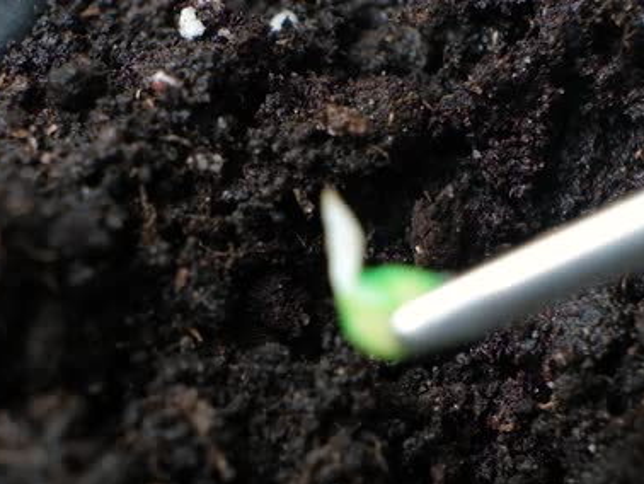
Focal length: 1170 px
What is the maximum extent of the green seedling sprout at column 367, row 283? Roughly is fine.
1 centimetre

